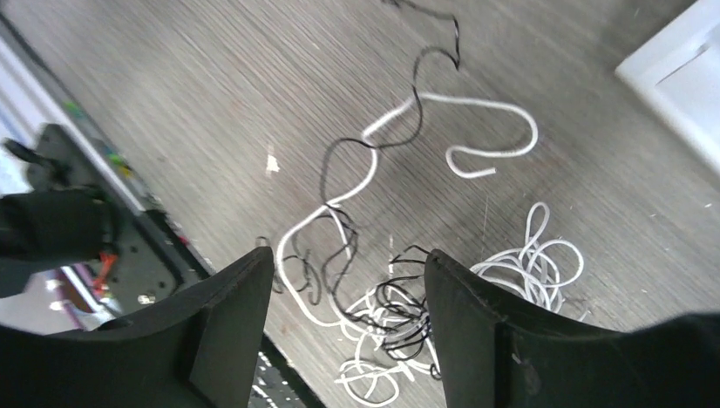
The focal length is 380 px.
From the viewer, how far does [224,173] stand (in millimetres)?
279

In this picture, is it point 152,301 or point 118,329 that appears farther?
point 152,301

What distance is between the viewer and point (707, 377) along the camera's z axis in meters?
0.04

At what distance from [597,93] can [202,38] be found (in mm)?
257

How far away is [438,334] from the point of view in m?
0.12

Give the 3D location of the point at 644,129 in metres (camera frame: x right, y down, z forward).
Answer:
(0.138, -0.036, 0.184)

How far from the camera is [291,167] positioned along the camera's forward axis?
258 millimetres

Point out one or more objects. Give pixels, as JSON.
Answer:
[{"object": "cables", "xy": [398, 312]}]

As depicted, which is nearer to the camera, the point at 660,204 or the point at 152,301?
the point at 660,204

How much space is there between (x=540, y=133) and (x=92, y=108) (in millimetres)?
355

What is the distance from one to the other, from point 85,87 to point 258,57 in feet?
0.60

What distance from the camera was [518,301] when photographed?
0.300 feet

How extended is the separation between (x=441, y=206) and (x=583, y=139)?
80mm

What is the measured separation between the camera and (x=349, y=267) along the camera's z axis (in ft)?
0.82

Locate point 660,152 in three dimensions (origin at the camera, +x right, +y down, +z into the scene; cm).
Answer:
(14.5, -2.5, 18.3)

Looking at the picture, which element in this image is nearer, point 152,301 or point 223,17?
point 223,17

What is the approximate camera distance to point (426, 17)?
0.21 metres

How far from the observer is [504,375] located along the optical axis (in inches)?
2.78
